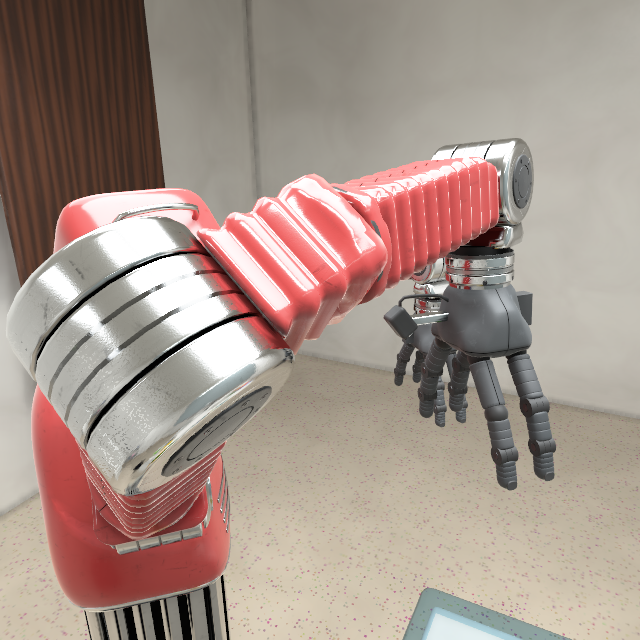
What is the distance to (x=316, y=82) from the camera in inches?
128.84

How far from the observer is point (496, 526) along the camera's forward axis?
2.208m

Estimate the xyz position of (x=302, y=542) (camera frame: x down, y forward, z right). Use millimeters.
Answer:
(911, 2143, -72)

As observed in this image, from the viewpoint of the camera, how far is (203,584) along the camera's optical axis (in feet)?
2.344

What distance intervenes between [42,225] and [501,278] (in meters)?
2.084

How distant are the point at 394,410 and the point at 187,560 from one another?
2555 millimetres

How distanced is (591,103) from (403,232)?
287.8 cm

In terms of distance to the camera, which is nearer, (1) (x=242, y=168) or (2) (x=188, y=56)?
(2) (x=188, y=56)

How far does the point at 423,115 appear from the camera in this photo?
303.7 cm

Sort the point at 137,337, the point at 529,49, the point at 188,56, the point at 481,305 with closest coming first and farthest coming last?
1. the point at 137,337
2. the point at 481,305
3. the point at 529,49
4. the point at 188,56

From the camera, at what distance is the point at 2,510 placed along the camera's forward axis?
2.330 meters

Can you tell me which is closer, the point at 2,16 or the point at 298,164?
the point at 2,16

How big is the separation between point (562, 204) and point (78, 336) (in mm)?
3063

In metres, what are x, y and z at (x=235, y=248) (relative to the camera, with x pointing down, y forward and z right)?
(-0.034, 0.248, -0.040)

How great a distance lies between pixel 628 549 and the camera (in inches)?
81.64

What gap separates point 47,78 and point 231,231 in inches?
87.02

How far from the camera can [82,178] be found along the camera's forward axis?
7.241ft

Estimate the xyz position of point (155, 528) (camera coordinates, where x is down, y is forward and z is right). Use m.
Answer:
(0.170, 0.426, -0.134)

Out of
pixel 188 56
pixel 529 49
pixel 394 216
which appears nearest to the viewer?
pixel 394 216

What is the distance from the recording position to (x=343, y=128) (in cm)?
328.3

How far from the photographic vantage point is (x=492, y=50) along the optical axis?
109.26 inches

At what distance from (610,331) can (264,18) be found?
2811 millimetres

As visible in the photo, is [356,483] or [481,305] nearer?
[481,305]
